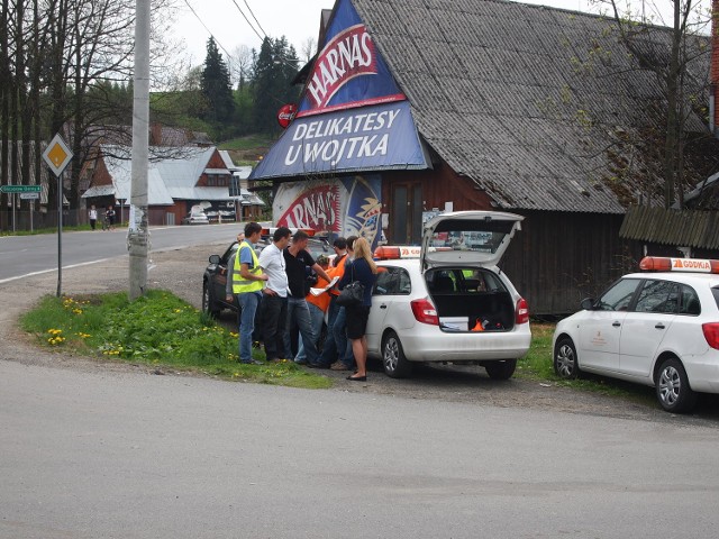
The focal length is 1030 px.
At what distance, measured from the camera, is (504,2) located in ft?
93.4

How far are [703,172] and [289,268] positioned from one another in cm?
1432

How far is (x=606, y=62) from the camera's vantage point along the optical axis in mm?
27562

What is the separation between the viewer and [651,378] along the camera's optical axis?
1227 cm

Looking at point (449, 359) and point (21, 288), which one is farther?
point (21, 288)

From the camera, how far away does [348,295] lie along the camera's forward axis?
13.5 meters

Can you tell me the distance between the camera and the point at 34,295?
62.3ft

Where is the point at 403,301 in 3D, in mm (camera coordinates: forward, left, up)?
(13469, -582, -420)

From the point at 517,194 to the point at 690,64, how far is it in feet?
34.9

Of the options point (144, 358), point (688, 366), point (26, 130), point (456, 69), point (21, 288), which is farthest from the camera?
point (26, 130)

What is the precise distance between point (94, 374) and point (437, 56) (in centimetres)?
1516

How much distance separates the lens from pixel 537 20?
93.4 feet

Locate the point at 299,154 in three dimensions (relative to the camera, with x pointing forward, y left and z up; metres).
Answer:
(26.73, 1.57, 3.00)

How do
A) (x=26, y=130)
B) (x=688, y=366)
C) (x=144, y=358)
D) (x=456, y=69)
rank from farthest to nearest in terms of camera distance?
(x=26, y=130) > (x=456, y=69) > (x=144, y=358) > (x=688, y=366)

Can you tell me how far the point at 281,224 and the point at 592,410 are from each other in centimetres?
1697

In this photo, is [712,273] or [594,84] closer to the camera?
[712,273]

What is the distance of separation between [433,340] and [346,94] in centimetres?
1338

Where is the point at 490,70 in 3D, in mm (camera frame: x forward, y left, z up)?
(25531, -3256, 4961)

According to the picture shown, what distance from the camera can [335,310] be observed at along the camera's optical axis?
14672mm

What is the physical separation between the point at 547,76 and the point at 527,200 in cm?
630

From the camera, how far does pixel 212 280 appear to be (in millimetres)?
18625

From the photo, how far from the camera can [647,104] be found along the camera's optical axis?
27.0 meters
